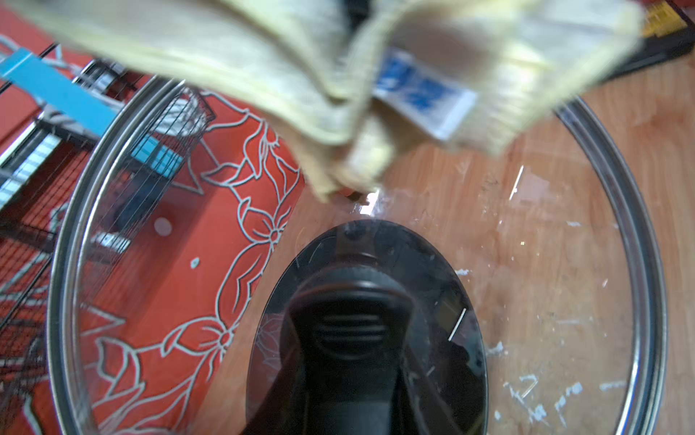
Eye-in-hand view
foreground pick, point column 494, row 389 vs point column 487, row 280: point column 494, row 389
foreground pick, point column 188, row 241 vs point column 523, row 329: point column 523, row 329
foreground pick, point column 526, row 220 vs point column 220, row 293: point column 526, row 220
